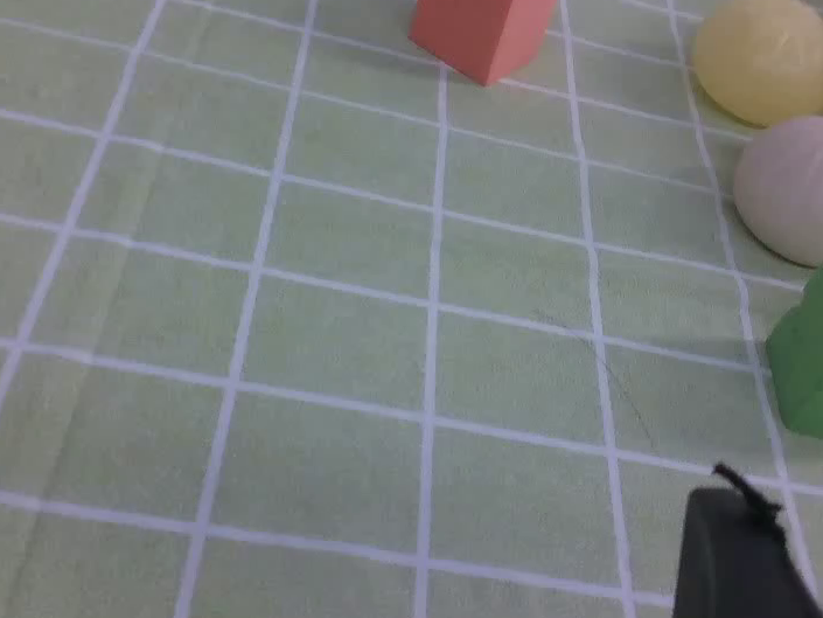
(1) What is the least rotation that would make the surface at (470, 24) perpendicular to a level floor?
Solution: Approx. 1 degree.
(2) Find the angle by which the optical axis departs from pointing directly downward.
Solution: Approx. 45 degrees.
